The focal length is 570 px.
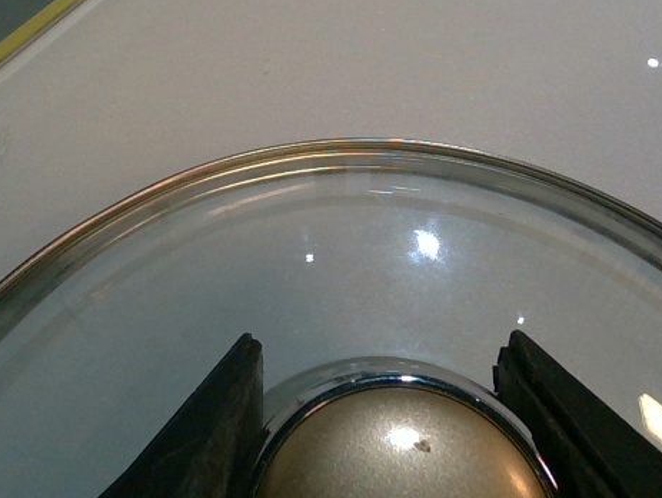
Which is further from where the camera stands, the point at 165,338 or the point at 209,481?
the point at 165,338

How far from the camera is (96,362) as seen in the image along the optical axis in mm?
168

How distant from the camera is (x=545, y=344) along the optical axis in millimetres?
167

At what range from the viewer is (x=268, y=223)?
0.191m

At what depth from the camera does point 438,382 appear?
82 mm

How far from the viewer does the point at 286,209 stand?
7.59 inches

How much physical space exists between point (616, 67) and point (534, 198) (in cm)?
8.4

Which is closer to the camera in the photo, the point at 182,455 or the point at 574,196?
the point at 182,455

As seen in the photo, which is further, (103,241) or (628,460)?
(103,241)

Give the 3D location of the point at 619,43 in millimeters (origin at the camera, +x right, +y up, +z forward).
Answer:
(122, 87, 237)

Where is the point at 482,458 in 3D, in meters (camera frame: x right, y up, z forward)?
(0.020, -0.028, 0.077)

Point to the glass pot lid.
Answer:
(342, 252)

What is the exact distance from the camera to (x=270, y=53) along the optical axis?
0.239 meters

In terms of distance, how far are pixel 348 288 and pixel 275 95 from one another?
0.290 ft

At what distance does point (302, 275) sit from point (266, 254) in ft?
0.046

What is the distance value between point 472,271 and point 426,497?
0.115 m

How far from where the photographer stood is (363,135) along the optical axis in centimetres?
20.7

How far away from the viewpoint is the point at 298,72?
0.758 ft
